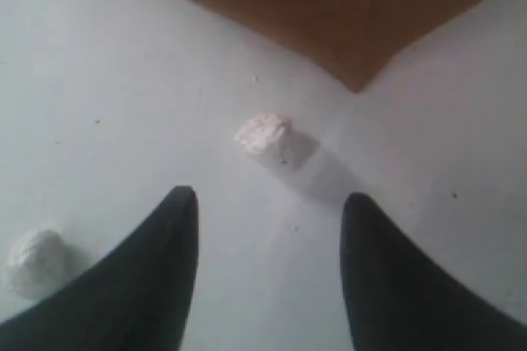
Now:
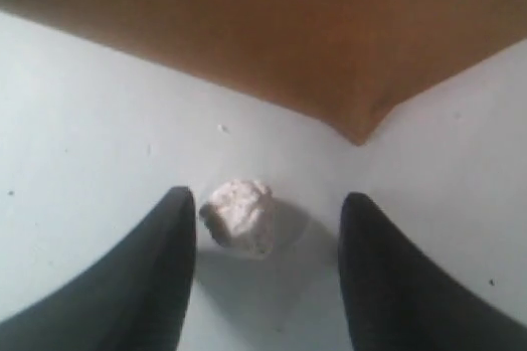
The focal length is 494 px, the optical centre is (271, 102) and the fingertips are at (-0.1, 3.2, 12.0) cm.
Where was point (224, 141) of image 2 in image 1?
[256, 88]
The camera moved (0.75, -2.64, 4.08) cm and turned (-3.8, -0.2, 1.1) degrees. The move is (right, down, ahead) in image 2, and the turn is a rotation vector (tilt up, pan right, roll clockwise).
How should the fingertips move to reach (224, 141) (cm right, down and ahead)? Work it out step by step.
Same point in image 1: (256, 88)
Lens distortion: small
Corrected for the turn = (256, 88) rotated by (3.8, 0.2, -1.1) degrees = (257, 55)
Parallax in y = 55 − 141 = -86 px
Pixels from centre = 55 − 102 = -47 px
Depth = (focal length × move down − pixels from centre × move ahead) / parallax = (494 × (-2.64) − (-47) × 4.08) / (-86) = (-1304.16 − (-191.76)) / (-86) = -1112.4 / (-86) = 12.9 cm
Right of the camera = (x − centre x) × depth / focal length = (224 − 271) × 12.9 / 494 = -1.2 cm
Down from the camera = (y − centre y) × depth / focal length = (141 − 102) × 12.9 / 494 = 1.0 cm
Offset = (right, down, depth) − fingertips = (-1.2, 1.0, 12.9) − (-0.1, 3.2, 12.0) = (-1.1, -2.2, 0.9) cm
Between the fingers? no
